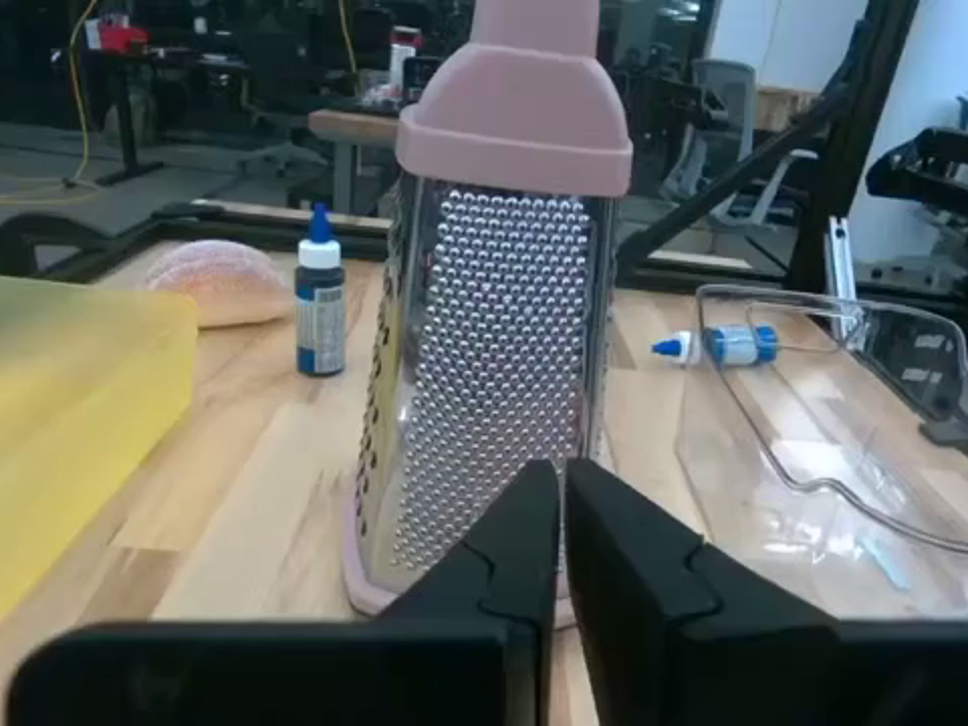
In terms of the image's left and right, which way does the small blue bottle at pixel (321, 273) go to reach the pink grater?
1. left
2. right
2
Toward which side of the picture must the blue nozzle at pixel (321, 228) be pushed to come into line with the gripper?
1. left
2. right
2
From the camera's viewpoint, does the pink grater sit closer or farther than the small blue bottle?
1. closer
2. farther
1
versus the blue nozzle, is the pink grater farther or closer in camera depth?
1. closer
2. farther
1
